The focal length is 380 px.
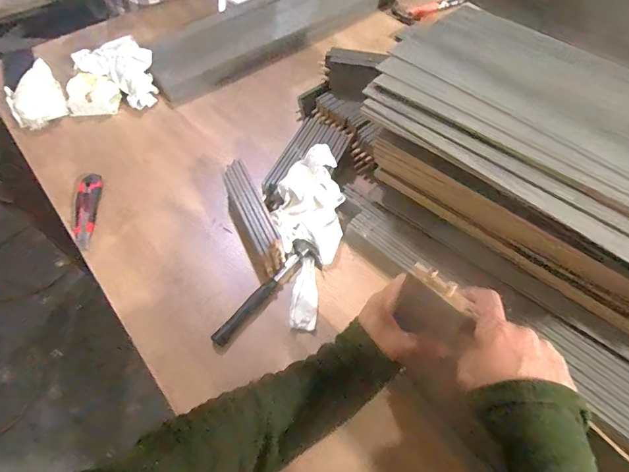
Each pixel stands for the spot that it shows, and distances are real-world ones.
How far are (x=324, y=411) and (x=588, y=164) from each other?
550 millimetres

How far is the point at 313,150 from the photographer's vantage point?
0.664 metres

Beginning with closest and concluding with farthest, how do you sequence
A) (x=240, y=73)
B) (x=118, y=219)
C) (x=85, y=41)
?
(x=118, y=219), (x=240, y=73), (x=85, y=41)

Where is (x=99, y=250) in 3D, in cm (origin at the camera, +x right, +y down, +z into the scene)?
(-39.0, 2.5, 68.0)

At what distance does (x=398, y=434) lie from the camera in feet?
1.640

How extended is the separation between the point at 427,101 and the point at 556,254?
33.4 centimetres

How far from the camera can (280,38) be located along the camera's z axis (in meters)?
1.020

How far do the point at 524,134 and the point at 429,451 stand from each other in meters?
0.507

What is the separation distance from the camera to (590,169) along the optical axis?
599 mm

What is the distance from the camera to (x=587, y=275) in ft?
2.015

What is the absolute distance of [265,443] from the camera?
1.253 ft

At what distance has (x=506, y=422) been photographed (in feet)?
0.935

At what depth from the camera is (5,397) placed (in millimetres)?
1356

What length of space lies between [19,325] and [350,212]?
4.927 feet

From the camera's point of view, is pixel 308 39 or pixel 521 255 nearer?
pixel 521 255

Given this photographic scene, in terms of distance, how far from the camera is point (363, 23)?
1099mm

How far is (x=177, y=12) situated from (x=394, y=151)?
0.943 m

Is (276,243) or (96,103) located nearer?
(276,243)

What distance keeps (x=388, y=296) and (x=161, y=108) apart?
30.59 inches

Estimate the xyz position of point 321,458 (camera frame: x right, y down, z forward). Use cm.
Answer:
(0.9, 28.9, 49.3)

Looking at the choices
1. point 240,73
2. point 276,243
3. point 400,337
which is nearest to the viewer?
point 400,337

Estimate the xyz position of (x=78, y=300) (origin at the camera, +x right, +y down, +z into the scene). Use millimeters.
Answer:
(-952, 258, 1510)

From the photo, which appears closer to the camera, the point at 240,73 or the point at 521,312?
the point at 521,312
